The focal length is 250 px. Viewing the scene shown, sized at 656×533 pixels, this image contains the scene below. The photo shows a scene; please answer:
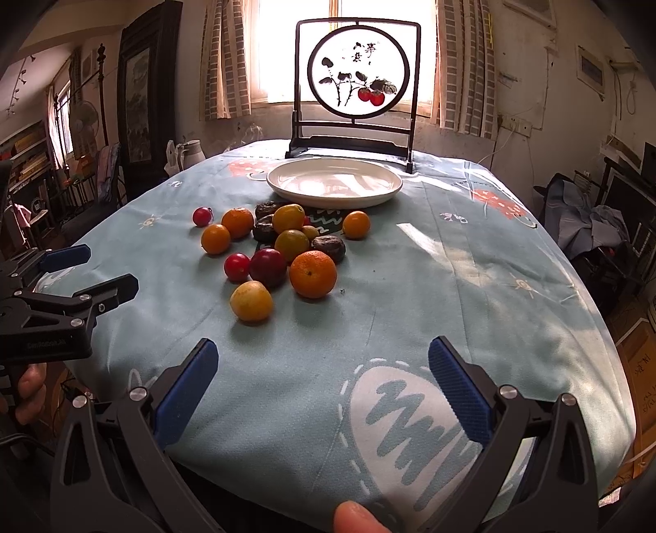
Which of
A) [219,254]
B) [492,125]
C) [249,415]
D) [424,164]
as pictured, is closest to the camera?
[249,415]

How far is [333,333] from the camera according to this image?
8.15 inches

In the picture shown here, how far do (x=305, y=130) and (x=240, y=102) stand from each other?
0.421 metres

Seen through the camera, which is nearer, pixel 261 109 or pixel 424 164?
pixel 424 164

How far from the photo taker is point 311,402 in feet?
0.491

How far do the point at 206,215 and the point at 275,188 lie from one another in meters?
0.120

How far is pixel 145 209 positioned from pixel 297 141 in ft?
1.571

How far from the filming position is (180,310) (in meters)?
0.221

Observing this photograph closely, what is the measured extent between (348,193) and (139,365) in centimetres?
41.5

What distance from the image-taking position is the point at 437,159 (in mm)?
742

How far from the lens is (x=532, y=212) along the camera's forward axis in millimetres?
1074

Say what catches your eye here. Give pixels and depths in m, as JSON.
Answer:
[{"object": "yellow fruit", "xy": [251, 300], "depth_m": 0.205}, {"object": "red fruit", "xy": [237, 267], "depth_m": 0.254}, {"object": "dark plum", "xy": [267, 267], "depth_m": 0.243}]

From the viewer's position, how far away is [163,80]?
3.479ft

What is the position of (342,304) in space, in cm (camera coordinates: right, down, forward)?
(1.7, 3.5, 23.7)

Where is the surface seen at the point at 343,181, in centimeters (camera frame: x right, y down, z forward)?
(3.8, -17.9, 50.2)

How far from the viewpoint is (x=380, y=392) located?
155 millimetres

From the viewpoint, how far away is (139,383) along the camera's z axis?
0.467ft

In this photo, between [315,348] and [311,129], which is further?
[311,129]
